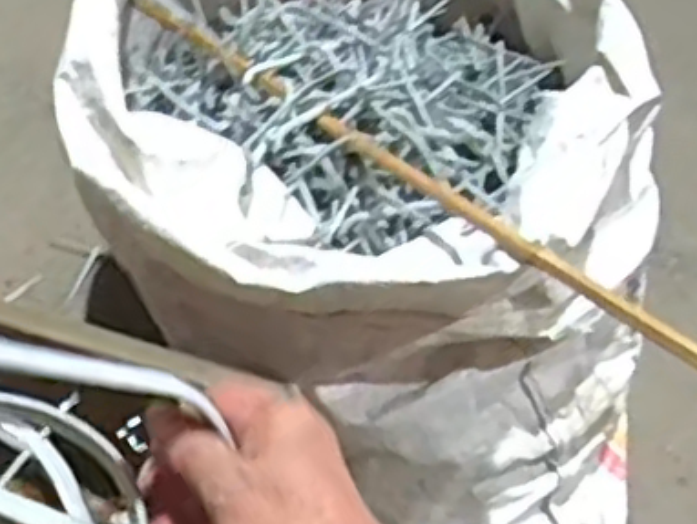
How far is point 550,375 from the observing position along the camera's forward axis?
953mm

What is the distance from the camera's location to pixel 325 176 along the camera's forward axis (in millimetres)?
881

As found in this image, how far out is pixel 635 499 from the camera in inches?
41.78

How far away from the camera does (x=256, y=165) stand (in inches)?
33.36

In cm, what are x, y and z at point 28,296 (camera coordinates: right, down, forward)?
(-36.5, 4.0, 119.3)

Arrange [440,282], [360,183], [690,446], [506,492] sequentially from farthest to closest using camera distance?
[690,446]
[506,492]
[360,183]
[440,282]

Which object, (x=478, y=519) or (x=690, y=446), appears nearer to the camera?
(x=478, y=519)

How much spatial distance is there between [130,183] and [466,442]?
35.8 cm

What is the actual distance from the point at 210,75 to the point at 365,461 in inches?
15.29

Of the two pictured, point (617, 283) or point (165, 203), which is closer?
point (165, 203)

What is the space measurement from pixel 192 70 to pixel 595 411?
508mm

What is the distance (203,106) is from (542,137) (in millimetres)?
313

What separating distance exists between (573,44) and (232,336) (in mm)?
449

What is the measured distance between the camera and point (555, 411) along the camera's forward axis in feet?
3.154

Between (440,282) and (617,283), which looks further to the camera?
(617,283)

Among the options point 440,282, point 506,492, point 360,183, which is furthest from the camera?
point 506,492

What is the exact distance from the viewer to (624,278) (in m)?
0.995

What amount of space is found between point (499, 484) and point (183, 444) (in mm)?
597

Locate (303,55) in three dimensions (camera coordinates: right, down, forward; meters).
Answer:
(-0.040, -0.182, 0.932)

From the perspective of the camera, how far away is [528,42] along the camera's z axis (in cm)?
108.6

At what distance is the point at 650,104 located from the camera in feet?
2.968

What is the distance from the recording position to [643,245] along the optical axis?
1005mm

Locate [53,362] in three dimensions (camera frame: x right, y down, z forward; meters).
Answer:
(-0.113, 0.039, 0.401)
